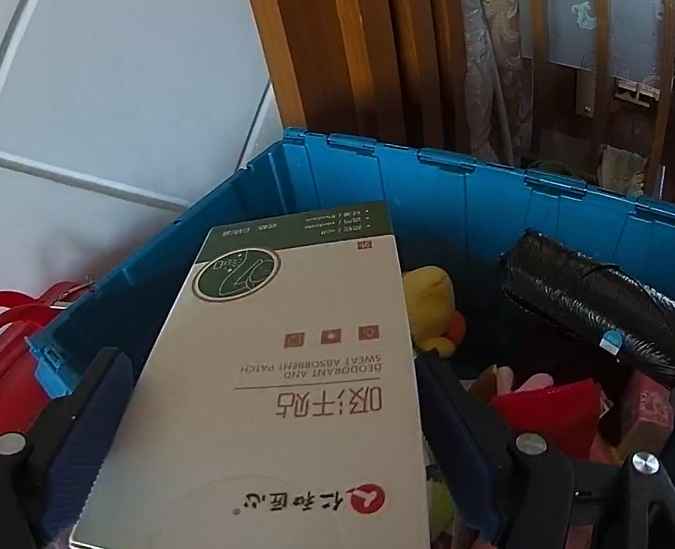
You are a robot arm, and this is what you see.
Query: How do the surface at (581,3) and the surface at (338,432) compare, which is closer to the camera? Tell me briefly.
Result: Should be the surface at (338,432).
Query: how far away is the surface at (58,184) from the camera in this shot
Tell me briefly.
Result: Close to 48.5cm.
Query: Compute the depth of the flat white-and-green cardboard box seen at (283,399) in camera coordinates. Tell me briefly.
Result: 9.9cm.
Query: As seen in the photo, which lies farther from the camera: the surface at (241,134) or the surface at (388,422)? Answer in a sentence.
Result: The surface at (241,134) is further.
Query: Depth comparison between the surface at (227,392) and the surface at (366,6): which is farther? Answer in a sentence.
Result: The surface at (366,6), it's more distant.
